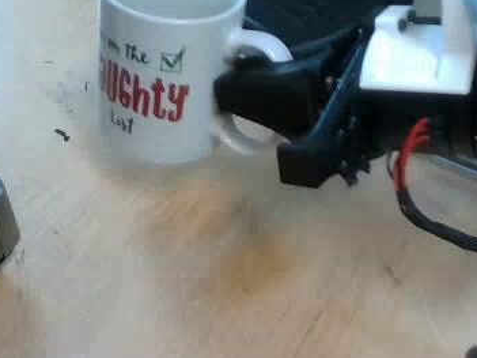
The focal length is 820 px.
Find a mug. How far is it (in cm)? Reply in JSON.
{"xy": [171, 8], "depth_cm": 49.1}
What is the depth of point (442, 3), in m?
0.368
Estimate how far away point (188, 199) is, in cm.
52.0
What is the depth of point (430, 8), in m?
0.410
